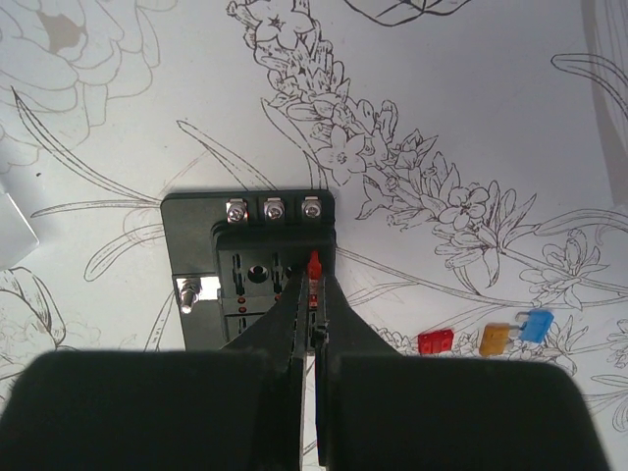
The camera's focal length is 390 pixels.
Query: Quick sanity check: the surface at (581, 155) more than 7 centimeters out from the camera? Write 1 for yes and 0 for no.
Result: 1
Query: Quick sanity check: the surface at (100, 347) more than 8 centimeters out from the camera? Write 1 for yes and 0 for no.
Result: 1
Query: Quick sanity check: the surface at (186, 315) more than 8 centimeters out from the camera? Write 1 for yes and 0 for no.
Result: 1
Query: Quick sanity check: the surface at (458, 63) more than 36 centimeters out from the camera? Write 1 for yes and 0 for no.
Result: 0
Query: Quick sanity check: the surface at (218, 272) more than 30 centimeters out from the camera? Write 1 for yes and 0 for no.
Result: 0
